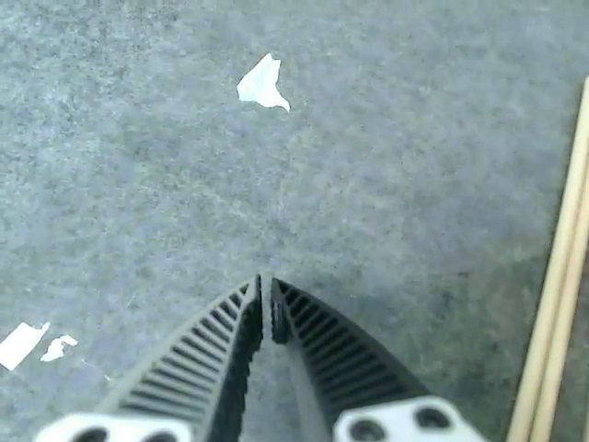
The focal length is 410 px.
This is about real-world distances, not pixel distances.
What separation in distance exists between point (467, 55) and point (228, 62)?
0.337 feet

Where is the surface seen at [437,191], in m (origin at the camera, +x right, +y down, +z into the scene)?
(0.057, -0.012, 0.164)

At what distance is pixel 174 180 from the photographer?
16.3 centimetres

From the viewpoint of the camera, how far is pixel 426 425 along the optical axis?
0.238ft

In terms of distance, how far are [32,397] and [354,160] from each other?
14.3 cm

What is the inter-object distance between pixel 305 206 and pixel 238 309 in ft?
0.200

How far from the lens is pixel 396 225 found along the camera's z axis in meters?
0.160

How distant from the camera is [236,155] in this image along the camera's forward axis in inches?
6.55

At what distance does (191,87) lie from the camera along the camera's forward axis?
0.174 meters

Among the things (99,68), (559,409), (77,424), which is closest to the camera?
(77,424)

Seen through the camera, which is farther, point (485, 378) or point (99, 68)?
point (99, 68)

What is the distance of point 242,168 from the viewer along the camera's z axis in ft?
0.541

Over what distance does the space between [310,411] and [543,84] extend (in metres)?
0.170

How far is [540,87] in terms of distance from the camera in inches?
6.99

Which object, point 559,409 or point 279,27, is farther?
point 279,27

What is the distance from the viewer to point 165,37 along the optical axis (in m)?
0.180

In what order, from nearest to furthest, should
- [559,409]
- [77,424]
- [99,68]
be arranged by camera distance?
[77,424] < [559,409] < [99,68]

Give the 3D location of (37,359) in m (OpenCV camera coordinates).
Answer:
(-0.088, 0.047, 0.144)

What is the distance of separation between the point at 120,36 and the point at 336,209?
0.119 meters

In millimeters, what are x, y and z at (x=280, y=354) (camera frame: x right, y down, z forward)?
(-5, 46, 146)

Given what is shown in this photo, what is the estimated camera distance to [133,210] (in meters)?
0.159

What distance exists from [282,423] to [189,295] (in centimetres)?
5.4
